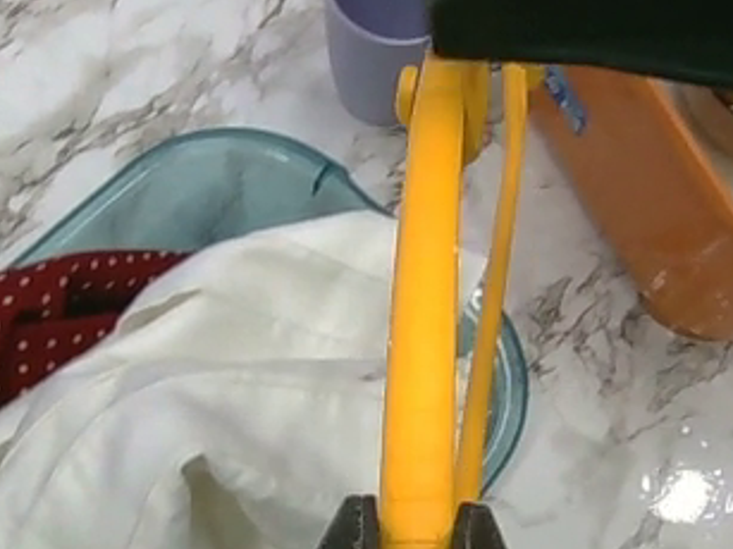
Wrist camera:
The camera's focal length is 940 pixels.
- Less than 100 centimeters from the camera: is that where the surface at (693, 247) is?
- Yes
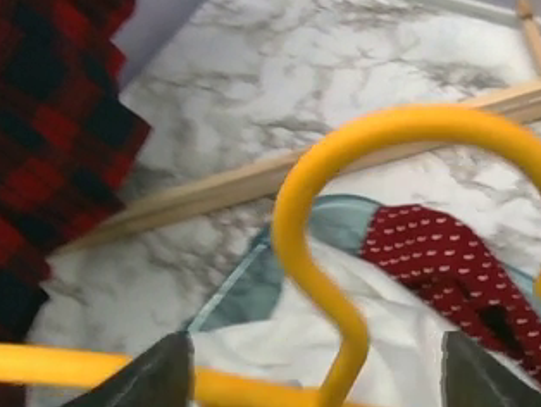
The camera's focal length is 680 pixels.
- Less than 8 centimeters from the camera: is that where the yellow hook at pixel (326, 157) is?
- No
